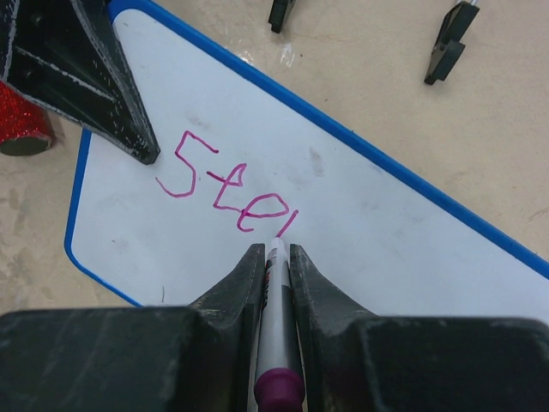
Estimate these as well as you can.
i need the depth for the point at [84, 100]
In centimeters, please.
Close to 18.0cm.
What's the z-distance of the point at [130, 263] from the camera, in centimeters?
It's 24.7cm away.
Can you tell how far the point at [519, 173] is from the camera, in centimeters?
Approximately 30.0cm.
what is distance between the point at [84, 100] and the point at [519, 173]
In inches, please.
Roughly 13.5in in a straight line.
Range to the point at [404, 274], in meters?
Roughly 0.189m.
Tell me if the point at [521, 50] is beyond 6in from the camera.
yes
